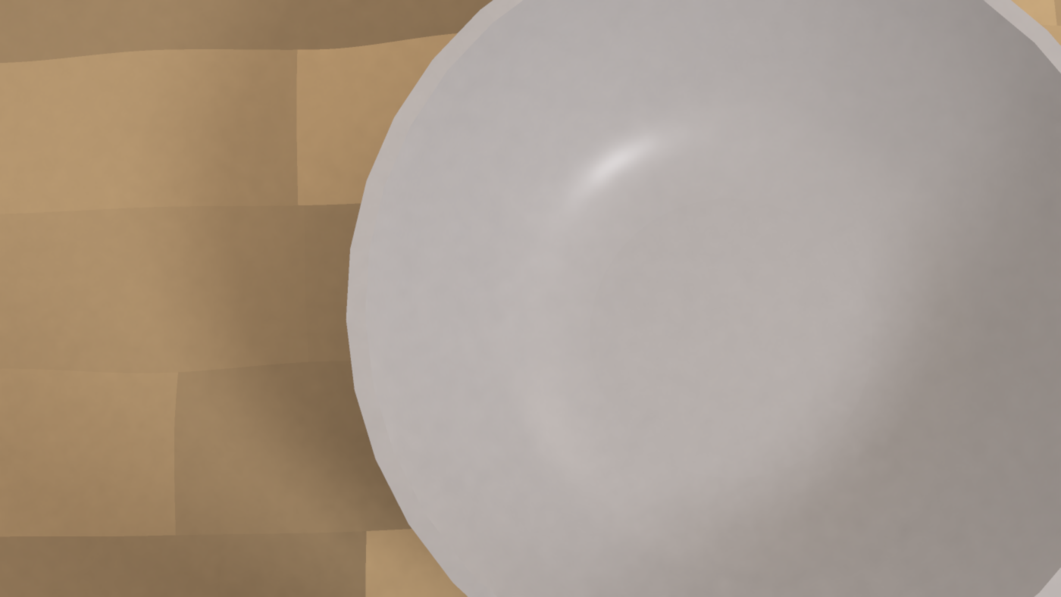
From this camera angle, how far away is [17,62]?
0.328 meters

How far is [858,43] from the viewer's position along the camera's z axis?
0.997ft

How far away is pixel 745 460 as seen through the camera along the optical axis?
310 mm

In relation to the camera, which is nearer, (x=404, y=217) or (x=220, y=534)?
(x=404, y=217)

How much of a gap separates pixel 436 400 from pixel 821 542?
0.236 feet

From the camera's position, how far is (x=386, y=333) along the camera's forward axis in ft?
0.931

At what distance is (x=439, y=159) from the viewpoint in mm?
293

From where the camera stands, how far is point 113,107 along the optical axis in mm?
326

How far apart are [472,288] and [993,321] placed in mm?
91

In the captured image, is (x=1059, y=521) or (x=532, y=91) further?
(x=532, y=91)

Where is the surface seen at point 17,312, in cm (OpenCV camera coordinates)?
(-9.4, 0.3, 32.0)

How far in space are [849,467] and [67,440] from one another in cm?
14.1

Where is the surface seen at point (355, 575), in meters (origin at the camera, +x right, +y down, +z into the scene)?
(-0.031, 0.049, 0.311)

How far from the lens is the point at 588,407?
0.312 metres

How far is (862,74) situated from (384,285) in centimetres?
9.4

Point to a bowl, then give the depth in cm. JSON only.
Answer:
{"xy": [722, 300], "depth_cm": 31.5}

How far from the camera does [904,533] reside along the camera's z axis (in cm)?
29.9
